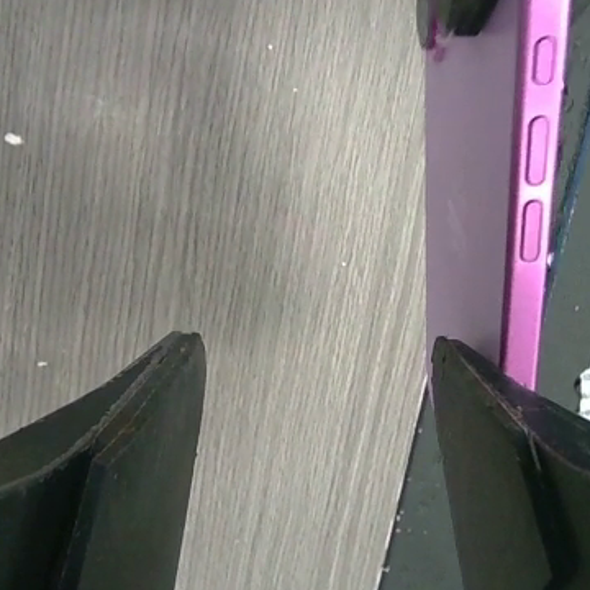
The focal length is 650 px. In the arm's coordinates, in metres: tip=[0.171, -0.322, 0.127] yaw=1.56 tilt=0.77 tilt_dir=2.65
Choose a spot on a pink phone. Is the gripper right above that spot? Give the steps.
Pink phone: pixel (497, 81)
Spot straight below the gripper: (201, 260)
Error right in the picture ~ 0.014 m
Error up in the picture ~ 0.057 m
Picture right, in the arm's axes = (cos(yaw), sin(yaw)) = (cos(1.56), sin(1.56)) = (0.011, 1.000)
Picture up, in the arm's axes = (-sin(yaw), cos(yaw)) = (-1.000, 0.011)
Move = error right * picture right + error up * picture up = 0.014 * (0.011, 1.000) + 0.057 * (-1.000, 0.011) = (-0.057, 0.015) m
Target = tip + move = (0.171, -0.322) + (-0.057, 0.015) = (0.114, -0.307) m
Length of the move = sqrt((-0.057)**2 + 0.015**2) = 0.059 m
Lined up (within 0.02 m)? 0.059 >= 0.02, so no
